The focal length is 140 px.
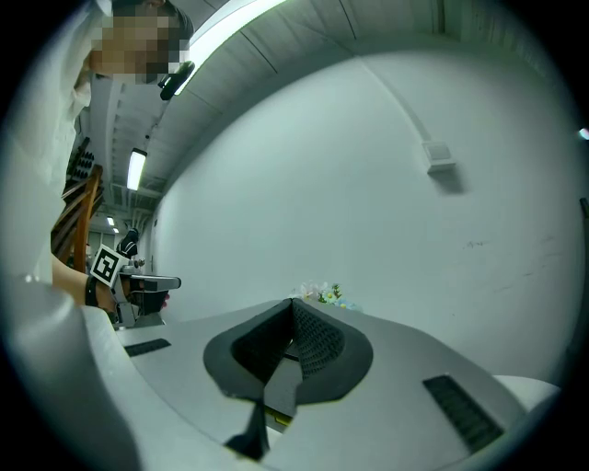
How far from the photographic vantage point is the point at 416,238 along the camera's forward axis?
0.310 meters

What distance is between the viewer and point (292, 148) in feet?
1.812

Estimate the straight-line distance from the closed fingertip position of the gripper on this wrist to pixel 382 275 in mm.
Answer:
352

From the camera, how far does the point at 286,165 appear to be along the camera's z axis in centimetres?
55.5

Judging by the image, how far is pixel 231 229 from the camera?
27.15 inches

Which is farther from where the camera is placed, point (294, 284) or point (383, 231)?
point (294, 284)

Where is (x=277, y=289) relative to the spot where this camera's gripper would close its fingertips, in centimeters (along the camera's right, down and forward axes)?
(-6.0, 15.2, 40.3)

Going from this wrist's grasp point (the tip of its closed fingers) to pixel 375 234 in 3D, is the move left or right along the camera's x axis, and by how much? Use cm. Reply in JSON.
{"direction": "right", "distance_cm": 23.8}

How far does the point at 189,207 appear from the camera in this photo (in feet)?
3.520

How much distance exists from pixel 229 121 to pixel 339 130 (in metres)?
1.048

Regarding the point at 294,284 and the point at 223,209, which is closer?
the point at 294,284

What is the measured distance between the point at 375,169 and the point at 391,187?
0.250 ft

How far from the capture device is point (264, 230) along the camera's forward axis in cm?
57.4

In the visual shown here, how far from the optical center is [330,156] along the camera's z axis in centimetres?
46.1

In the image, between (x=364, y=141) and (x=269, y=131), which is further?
(x=269, y=131)

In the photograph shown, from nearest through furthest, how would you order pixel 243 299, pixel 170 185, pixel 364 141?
pixel 364 141 → pixel 243 299 → pixel 170 185

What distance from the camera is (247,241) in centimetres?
62.0

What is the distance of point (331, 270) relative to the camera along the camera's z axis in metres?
0.419

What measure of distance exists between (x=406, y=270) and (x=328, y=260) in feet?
0.755

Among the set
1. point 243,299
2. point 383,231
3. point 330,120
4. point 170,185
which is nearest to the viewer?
point 383,231

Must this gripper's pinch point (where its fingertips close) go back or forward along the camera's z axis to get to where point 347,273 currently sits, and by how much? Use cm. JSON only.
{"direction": "forward", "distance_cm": 28.8}

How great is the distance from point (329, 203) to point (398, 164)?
258 mm

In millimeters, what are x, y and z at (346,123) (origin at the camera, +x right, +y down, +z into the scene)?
(201, -438, 439)

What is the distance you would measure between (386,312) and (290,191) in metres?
0.521

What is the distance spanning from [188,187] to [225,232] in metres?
0.976

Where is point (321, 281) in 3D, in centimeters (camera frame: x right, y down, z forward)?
(8.6, 14.9, 43.1)

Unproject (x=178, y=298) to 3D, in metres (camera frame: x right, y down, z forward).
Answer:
(-1.197, 0.645, 1.107)
